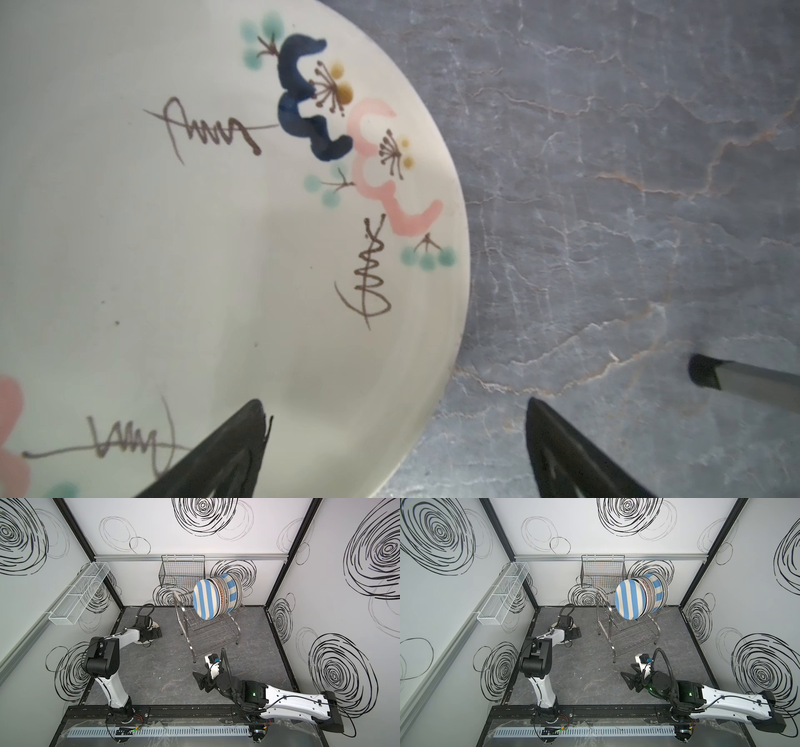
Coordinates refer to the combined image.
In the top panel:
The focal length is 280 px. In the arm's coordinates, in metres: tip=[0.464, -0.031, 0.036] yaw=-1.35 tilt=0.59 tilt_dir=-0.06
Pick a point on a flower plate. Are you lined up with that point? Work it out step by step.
Flower plate: pixel (216, 236)
Where the gripper would land: (388, 396)
Offset right in the picture ≈ -0.067 m
Offset up in the picture ≈ 0.058 m
Picture right, in the arm's axes = (cos(yaw), sin(yaw)) = (cos(-1.35), sin(-1.35)) = (0.219, -0.976)
Picture up, in the arm's axes = (-sin(yaw), cos(yaw)) = (0.976, 0.219)
Move = offset right × picture right + offset up × picture up = -0.067 × (0.219, -0.976) + 0.058 × (0.976, 0.219) = (0.042, 0.078) m
New position = tip + move = (0.464, -0.031) + (0.042, 0.078) = (0.506, 0.047) m
Length of the move = √(0.042² + 0.078²) = 0.089 m
Lined up (within 0.02 m)? 0.089 ≥ 0.02, so no
